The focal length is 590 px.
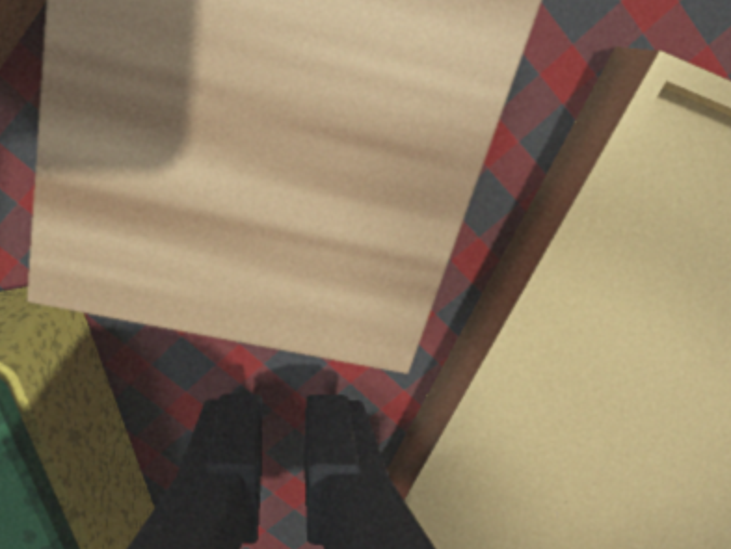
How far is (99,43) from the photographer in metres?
0.063

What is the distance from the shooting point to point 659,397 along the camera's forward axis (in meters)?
0.140

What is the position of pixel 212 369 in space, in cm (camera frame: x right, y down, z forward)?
(-3.4, 2.1, 12.6)

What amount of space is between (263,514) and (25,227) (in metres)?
0.087

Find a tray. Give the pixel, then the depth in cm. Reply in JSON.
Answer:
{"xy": [674, 358], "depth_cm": 13.6}

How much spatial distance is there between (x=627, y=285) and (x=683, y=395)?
0.033 meters

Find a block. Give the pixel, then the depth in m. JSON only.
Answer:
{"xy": [266, 125], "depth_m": 0.069}

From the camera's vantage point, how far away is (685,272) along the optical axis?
0.418 ft

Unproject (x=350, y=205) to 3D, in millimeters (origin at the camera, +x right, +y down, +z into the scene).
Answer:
(-2, -9, 75)

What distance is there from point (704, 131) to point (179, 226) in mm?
97

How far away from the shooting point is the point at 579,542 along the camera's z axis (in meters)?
0.156

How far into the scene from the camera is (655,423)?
0.143 metres

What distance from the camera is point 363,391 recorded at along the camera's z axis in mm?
133

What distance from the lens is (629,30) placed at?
0.357 ft

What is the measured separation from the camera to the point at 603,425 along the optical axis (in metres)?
0.141
